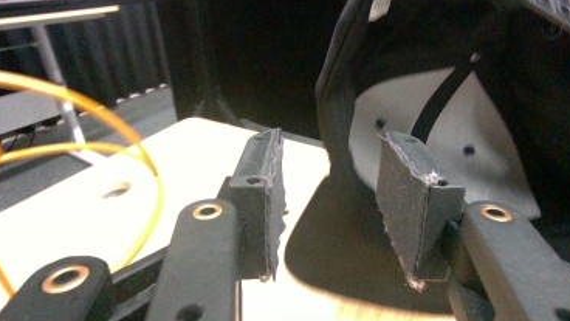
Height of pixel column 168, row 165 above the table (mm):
0
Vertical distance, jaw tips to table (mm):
220
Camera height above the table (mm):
280
